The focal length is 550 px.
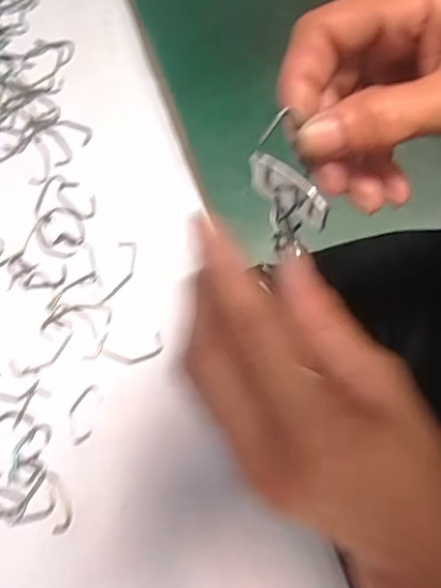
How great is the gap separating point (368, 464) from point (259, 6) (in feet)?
4.372

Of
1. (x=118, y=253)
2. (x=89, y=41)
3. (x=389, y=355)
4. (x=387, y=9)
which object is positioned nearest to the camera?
(x=387, y=9)

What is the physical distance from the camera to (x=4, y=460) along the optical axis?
0.318 meters

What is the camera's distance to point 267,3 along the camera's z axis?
1.275 meters

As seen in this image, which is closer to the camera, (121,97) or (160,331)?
(160,331)

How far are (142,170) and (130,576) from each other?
0.229 m

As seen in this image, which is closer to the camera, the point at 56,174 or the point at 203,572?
the point at 203,572

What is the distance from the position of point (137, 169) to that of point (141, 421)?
0.156m

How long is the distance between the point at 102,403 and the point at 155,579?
0.297 feet

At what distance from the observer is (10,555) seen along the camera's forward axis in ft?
1.004

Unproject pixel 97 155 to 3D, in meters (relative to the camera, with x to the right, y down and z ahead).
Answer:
(-0.083, -0.093, 0.357)

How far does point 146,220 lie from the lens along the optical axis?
34.6 cm

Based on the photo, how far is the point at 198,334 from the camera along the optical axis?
19.0 centimetres

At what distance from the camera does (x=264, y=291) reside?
7.41 inches

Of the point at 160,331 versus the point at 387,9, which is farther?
the point at 160,331

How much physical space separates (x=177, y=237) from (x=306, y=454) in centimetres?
19.6

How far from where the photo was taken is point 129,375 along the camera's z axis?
0.327 meters

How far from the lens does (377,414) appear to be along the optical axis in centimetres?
19.0

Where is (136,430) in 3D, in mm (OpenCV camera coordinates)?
(-47, 74, 320)

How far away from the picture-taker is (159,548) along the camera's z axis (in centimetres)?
30.9

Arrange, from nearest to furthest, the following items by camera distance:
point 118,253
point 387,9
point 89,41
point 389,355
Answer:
point 387,9 < point 389,355 < point 118,253 < point 89,41

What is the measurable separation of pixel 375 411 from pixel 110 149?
248mm

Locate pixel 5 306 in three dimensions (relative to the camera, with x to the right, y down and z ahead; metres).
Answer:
(-0.132, 0.007, 0.337)
